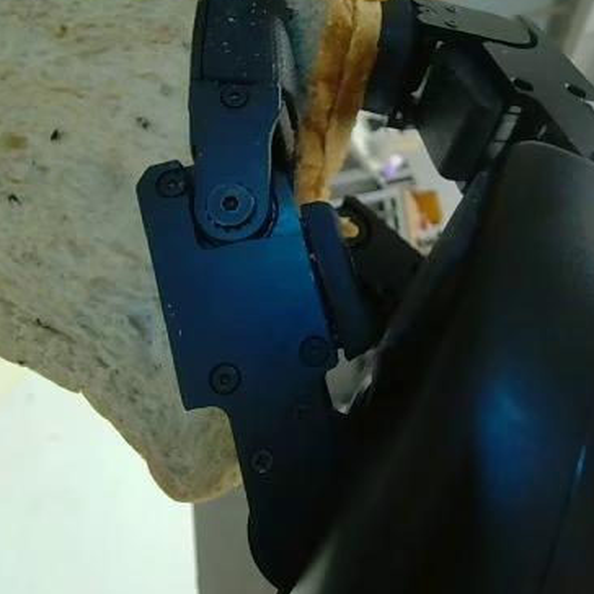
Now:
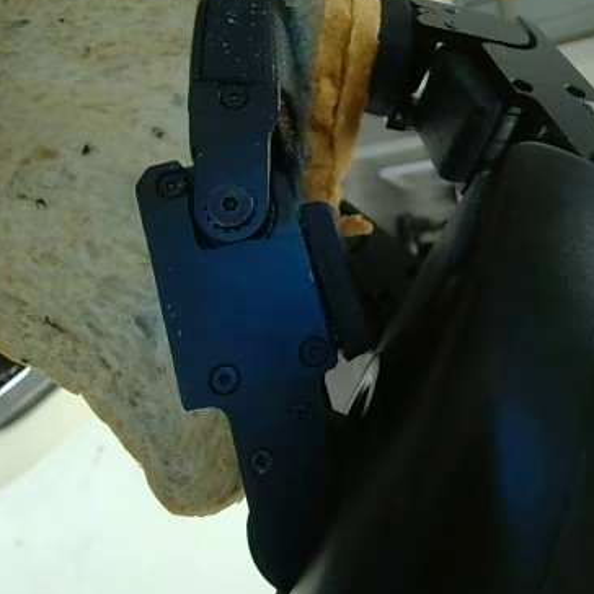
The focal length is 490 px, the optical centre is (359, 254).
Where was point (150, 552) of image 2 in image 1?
[51, 593]
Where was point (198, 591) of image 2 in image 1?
out of view
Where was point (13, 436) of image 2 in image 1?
out of view
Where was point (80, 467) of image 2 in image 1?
out of view
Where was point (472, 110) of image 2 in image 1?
on the gripper
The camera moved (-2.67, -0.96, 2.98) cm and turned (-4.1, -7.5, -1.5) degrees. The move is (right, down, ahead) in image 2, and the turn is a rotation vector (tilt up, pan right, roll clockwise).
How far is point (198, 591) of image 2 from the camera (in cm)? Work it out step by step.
Match in image 1: out of view, so can't triangulate
Depth ≈ 42.9 cm
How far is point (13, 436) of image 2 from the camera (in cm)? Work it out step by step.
Match in image 1: out of view, so can't triangulate
Depth ≈ 15.6 cm
